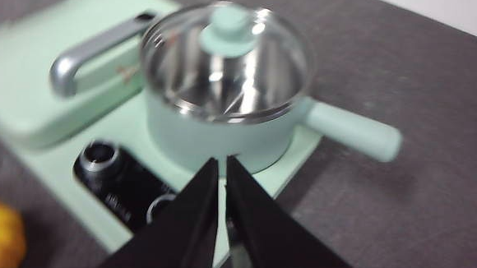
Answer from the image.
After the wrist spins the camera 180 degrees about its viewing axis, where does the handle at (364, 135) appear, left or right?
left
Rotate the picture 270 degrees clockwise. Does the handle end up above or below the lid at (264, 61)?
above
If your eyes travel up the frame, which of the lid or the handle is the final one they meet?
the lid
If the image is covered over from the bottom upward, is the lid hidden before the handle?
no
